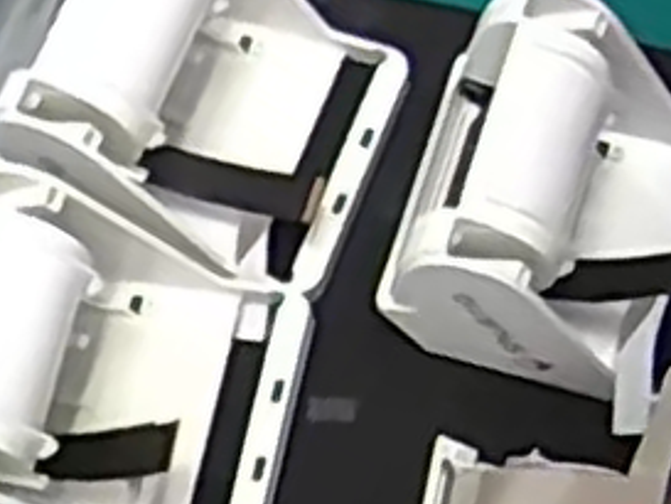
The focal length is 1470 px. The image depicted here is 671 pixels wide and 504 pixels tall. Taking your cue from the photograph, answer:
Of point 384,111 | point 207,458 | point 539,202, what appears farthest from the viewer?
point 384,111

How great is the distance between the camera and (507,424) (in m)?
0.43

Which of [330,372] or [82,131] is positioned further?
[330,372]

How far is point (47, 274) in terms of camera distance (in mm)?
409

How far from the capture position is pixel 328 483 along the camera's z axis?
0.44 meters

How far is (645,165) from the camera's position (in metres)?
0.47

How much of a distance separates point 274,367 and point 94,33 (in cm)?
11.5

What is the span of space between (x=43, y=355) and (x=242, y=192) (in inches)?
3.25

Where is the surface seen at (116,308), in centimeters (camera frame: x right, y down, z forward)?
(-6.8, 1.8, 45.9)

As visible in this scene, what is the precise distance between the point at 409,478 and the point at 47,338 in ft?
0.37

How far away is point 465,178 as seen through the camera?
1.285 ft

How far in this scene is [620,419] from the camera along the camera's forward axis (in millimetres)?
414

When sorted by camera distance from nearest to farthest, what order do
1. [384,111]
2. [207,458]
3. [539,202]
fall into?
[539,202]
[207,458]
[384,111]

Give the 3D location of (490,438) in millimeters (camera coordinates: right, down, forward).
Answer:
(46, 55, 428)

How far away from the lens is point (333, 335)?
18.28 inches

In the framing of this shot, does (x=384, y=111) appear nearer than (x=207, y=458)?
No

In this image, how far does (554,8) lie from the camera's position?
41.5 cm

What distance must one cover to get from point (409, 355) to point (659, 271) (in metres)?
0.09

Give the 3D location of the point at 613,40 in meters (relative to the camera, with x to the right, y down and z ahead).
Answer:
(0.078, -0.059, 0.419)

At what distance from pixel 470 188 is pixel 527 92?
33 millimetres

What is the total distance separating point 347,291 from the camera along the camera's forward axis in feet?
1.55

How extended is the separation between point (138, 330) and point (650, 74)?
0.570ft
